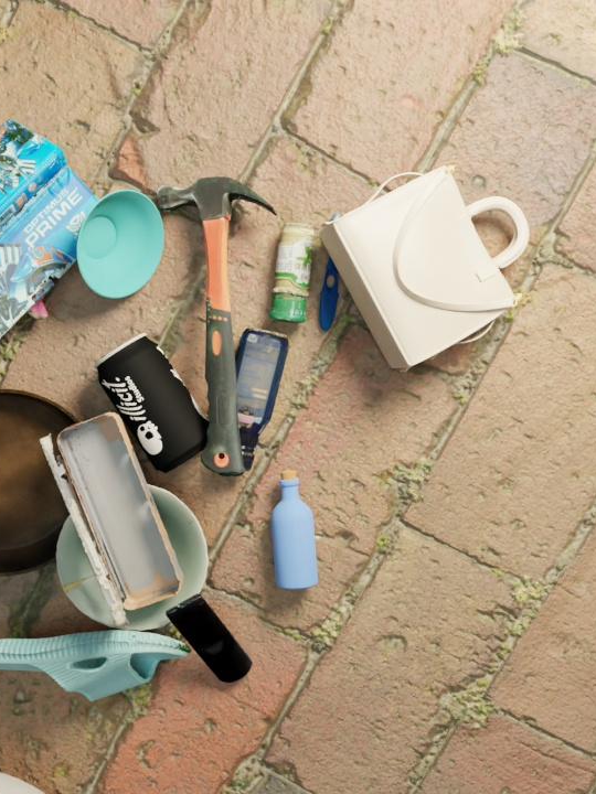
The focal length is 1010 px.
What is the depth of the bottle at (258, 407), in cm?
114.1
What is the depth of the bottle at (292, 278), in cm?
113.3
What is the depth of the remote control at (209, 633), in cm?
114.9
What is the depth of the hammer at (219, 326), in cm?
111.1
